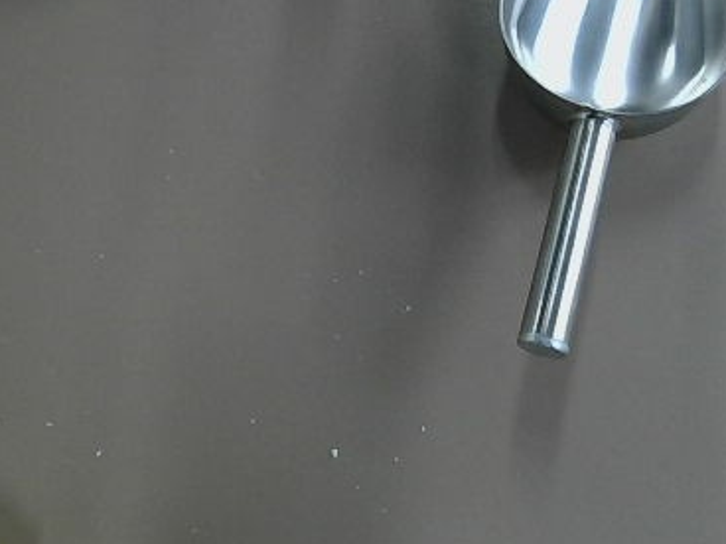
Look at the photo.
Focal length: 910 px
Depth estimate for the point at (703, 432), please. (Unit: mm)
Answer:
About 363 millimeters.
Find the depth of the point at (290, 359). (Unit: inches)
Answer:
About 15 inches.
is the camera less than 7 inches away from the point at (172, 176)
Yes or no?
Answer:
No.
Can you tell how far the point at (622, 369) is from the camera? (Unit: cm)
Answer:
About 37 centimeters.
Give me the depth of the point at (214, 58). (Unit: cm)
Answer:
About 41 centimeters.
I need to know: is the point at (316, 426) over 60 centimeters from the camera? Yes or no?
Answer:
No.
